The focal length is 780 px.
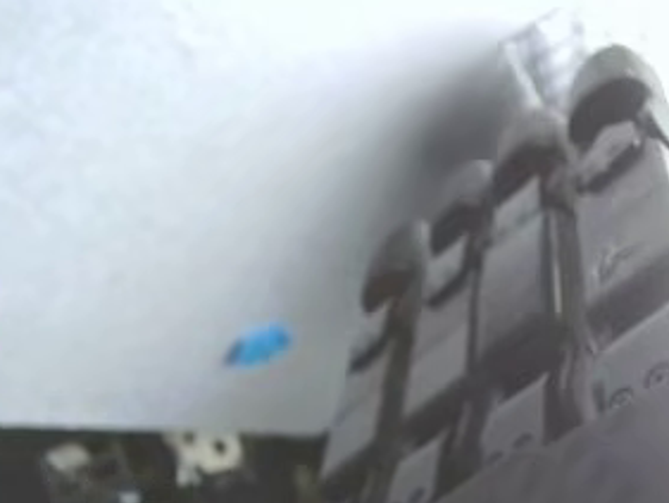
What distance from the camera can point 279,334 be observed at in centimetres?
62.7

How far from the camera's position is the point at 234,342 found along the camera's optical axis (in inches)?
23.14

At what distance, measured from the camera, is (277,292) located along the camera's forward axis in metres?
0.551

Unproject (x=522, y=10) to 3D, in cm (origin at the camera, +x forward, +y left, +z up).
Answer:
(40.5, -9.3, 11.7)

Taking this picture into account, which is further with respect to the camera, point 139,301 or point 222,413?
point 222,413

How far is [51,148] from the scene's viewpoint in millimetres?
322

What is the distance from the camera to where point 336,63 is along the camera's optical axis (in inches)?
14.31

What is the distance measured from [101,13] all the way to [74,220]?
4.50 inches

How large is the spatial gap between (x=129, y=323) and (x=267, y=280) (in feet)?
0.309

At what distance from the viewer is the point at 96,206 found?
0.366 m

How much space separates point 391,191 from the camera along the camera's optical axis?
0.504 meters

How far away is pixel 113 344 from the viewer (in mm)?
491

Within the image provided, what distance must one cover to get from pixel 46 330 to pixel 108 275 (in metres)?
0.051

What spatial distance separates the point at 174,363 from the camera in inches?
22.24

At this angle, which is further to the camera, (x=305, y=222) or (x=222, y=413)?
(x=222, y=413)

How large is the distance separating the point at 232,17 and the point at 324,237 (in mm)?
216

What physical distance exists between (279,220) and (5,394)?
7.67 inches

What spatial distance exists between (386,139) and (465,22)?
8.0cm

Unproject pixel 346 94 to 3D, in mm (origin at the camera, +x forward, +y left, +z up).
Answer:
(386, -6, 72)

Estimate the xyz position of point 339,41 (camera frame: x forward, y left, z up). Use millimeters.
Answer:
(353, -3, 87)
